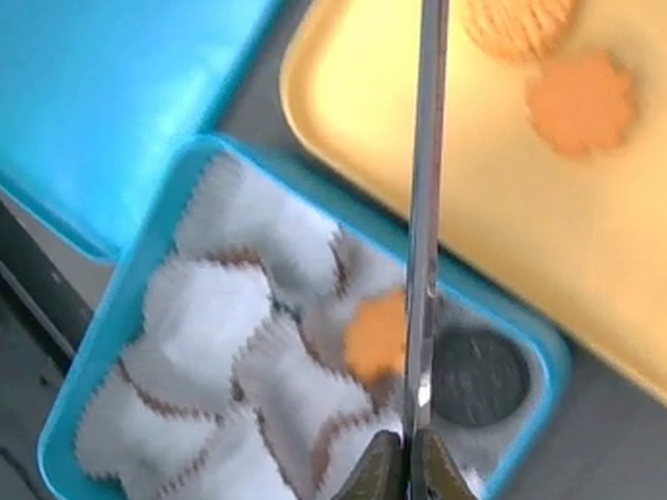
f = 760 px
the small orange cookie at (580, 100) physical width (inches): 1.6
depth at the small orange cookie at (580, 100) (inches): 12.0
